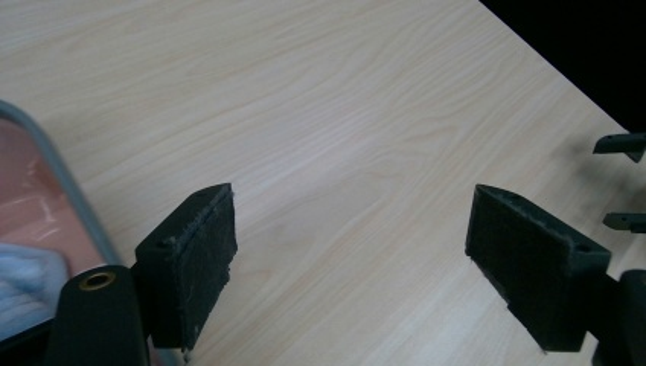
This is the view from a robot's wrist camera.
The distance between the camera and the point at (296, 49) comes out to 34.1 centimeters.
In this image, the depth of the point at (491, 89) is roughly 39.1 centimeters.
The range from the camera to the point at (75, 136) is 24.9 centimeters.
